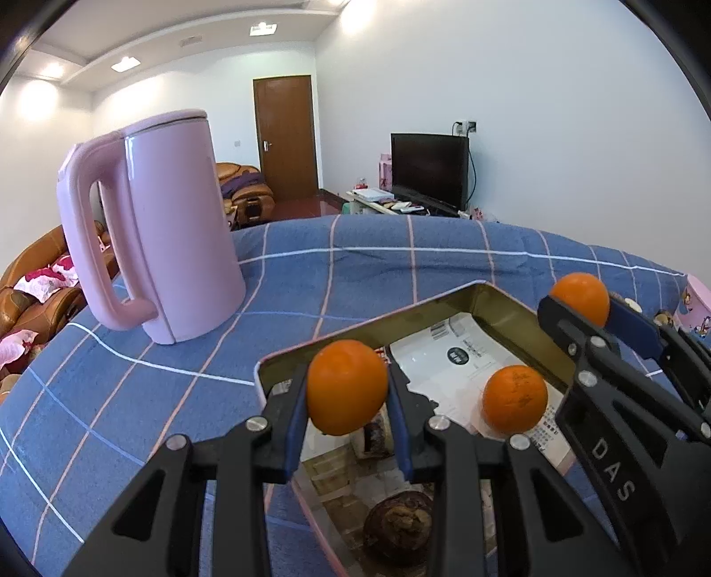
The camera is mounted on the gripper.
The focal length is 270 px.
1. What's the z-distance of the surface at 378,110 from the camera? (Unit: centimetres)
202.8 cm from the camera.
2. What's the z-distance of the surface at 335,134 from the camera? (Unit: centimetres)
303.9 cm from the camera.
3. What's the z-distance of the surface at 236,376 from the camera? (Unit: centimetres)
19.7 cm from the camera.
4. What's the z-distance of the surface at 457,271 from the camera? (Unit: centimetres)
27.5 cm from the camera.
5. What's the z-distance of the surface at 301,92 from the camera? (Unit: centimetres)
311.1 cm from the camera.
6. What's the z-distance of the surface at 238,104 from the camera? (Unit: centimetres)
287.2 cm from the camera.
